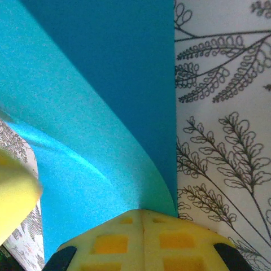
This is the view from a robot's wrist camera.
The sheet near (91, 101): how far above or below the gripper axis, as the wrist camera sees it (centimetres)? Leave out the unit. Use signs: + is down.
-4.9
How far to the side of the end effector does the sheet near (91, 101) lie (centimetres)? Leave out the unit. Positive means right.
-2.0
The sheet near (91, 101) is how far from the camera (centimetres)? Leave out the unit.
8.1
